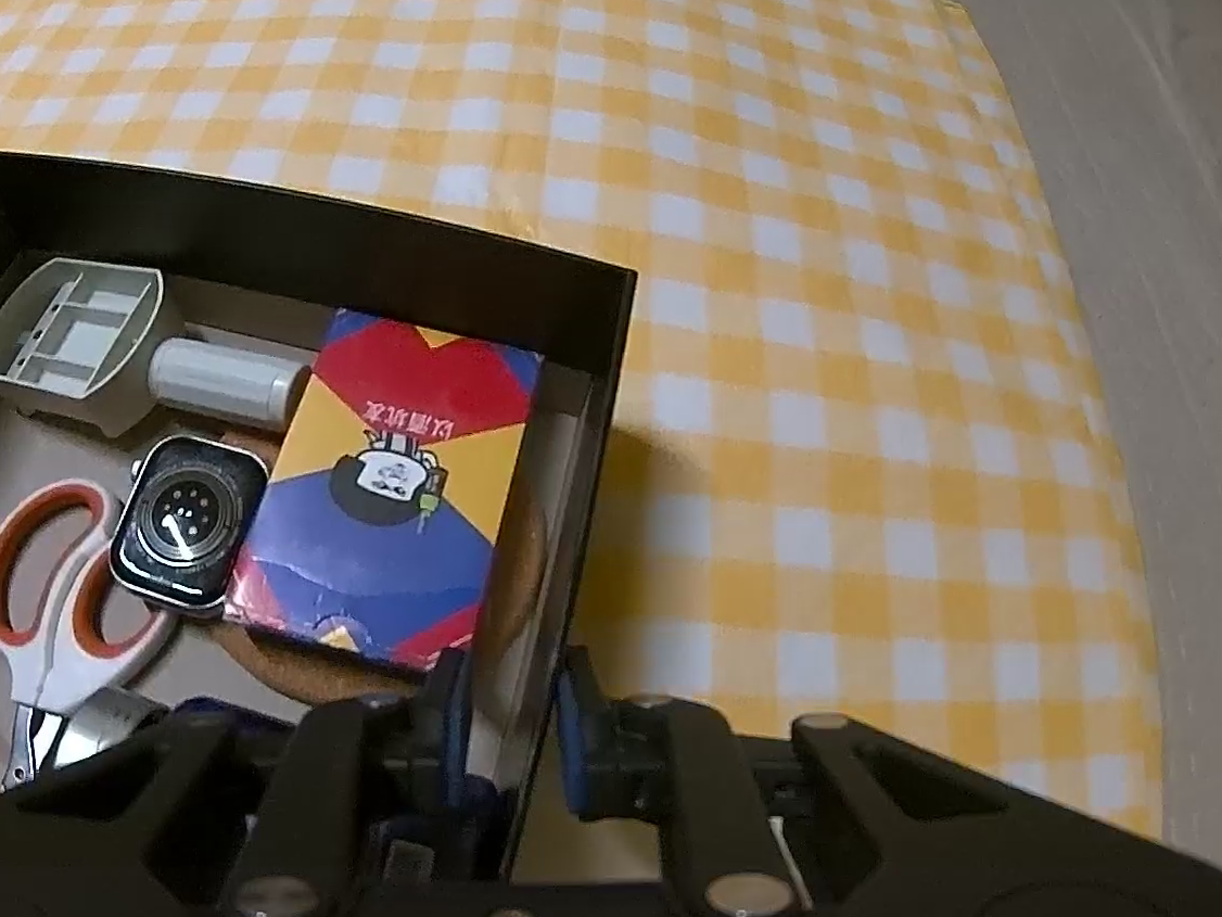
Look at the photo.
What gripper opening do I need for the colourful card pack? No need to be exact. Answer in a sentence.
The real width of the colourful card pack is roughly 58 millimetres.
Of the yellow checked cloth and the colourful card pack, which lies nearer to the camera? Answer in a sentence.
Between the yellow checked cloth and the colourful card pack, the one closer to the camera is the colourful card pack.
